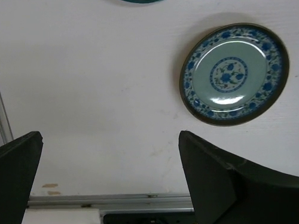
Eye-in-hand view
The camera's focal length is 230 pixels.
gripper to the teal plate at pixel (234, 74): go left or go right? Confirmed: right.
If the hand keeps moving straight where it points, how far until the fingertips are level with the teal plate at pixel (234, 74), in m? Roughly 0.172 metres.
